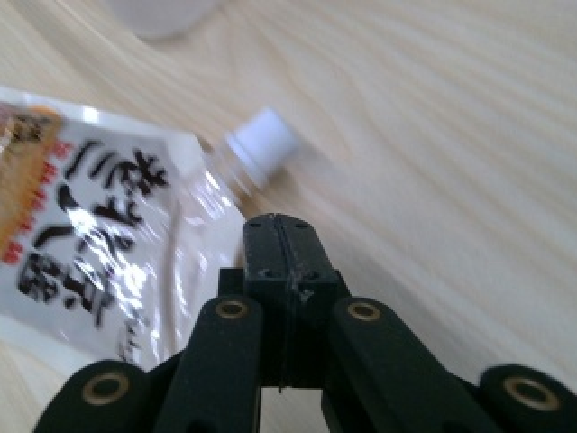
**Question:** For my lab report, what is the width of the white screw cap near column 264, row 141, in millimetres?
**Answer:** Maybe 22 millimetres.

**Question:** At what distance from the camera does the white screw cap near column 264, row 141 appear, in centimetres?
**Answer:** The white screw cap near column 264, row 141 sits about 13.7 centimetres away.

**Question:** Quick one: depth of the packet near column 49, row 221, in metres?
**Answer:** That's 0.146 metres.

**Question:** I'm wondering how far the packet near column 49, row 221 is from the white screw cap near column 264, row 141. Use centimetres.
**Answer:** Estimated: 8.5 centimetres.

